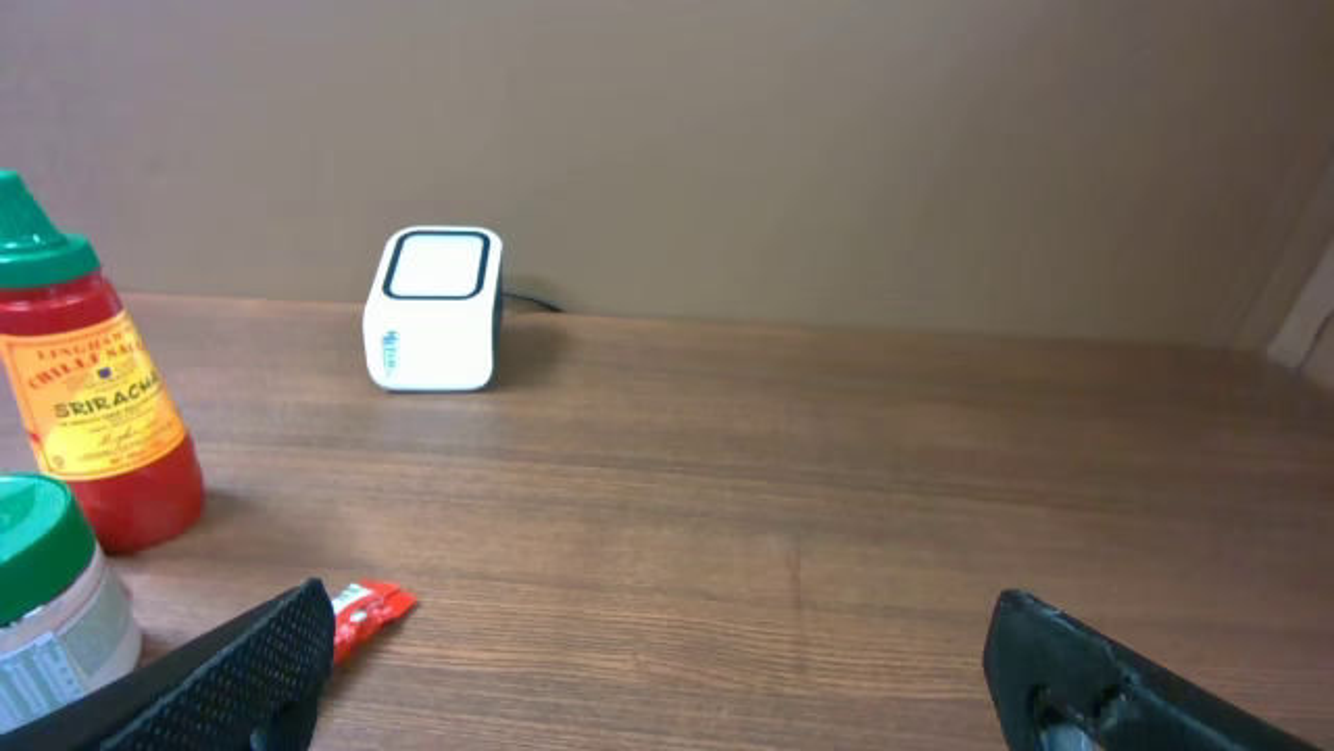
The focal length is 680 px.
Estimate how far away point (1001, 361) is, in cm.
57.8
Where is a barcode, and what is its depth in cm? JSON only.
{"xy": [38, 681], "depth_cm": 23.7}
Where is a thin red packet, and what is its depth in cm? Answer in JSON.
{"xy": [372, 603], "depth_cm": 30.5}
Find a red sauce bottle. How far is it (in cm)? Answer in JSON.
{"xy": [109, 437], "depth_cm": 31.0}
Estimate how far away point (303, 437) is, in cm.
43.5
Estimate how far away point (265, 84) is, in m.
0.550
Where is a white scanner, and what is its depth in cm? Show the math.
Position in the image: (432, 303)
Endpoints: (368, 306), (499, 311)
Size in the image = √((499 − 368)² + (311 − 306)²) = 131 px
Real size ≈ 9.2 cm
Distance from the camera = focal length × real size / size in the image = 680 × 9.2 / 131 = 47.8 cm
